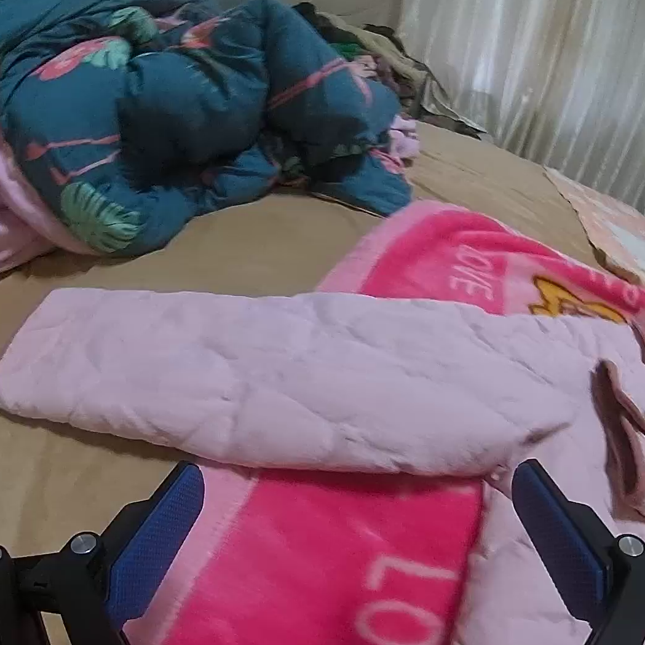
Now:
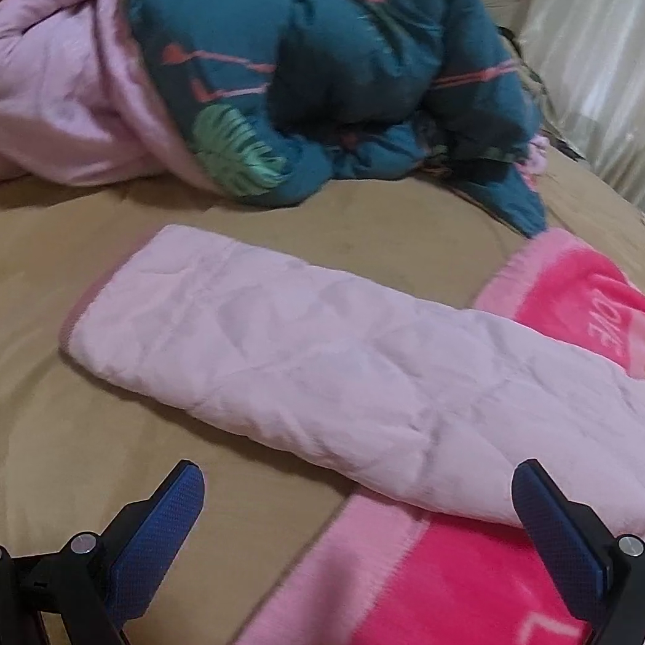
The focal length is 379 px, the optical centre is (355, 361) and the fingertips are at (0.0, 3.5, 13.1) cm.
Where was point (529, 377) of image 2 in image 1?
[348, 336]
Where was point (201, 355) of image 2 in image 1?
[71, 379]
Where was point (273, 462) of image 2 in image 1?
[136, 452]
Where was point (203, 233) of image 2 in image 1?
[79, 290]
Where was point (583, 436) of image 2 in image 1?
[410, 376]
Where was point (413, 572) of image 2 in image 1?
[247, 524]
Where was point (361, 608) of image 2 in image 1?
[202, 559]
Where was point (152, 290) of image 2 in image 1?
[42, 342]
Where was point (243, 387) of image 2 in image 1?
[98, 394]
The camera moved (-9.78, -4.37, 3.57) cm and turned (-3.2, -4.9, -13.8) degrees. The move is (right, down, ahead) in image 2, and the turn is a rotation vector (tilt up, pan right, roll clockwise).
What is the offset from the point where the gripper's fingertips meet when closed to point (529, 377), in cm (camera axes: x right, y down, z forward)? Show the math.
Match in image 1: (348, 336)
Lens distortion: too large to triangulate
Depth by eye ≈ 24.9 cm
Right of the camera ≈ 12.4 cm
Down from the camera ≈ 1.1 cm
From the fingertips = (right, down, depth) − fingertips = (12.4, 1.1, 24.9) − (0.0, 3.5, 13.1) = (12.4, -2.4, 11.8) cm
Would the fingertips close on that exact spot? no
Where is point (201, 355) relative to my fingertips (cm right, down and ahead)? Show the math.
Match in image 1: (71, 379)
Lens distortion: too large to triangulate
Depth by eye ≈ 20.5 cm
Right of the camera ≈ -8.8 cm
Down from the camera ≈ -0.4 cm
From the fingertips = (right, down, depth) − fingertips = (-8.8, -0.4, 20.5) − (0.0, 3.5, 13.1) = (-8.8, -3.9, 7.4) cm
Would the fingertips close on that exact spot? no
